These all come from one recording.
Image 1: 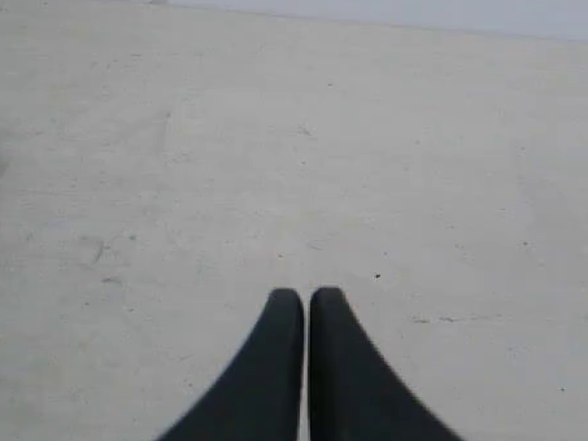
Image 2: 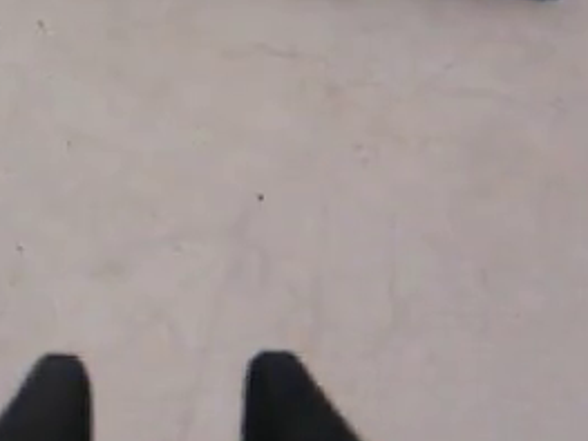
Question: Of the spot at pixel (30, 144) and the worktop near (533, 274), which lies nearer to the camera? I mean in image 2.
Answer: the worktop near (533, 274)

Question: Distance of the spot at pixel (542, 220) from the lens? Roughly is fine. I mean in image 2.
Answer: 30 centimetres

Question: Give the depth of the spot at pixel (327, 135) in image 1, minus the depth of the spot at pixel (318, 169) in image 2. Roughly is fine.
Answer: 16 centimetres

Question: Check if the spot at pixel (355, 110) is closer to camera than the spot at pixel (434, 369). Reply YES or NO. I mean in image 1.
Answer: NO

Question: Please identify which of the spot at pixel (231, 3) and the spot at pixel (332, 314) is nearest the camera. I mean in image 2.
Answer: the spot at pixel (332, 314)

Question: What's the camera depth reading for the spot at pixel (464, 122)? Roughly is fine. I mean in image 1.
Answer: 51 centimetres

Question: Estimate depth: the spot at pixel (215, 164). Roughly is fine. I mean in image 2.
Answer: 34 centimetres

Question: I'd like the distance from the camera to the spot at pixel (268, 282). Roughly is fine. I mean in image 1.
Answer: 37 centimetres

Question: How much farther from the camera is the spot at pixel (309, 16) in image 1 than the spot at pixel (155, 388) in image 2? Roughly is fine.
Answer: 34 centimetres

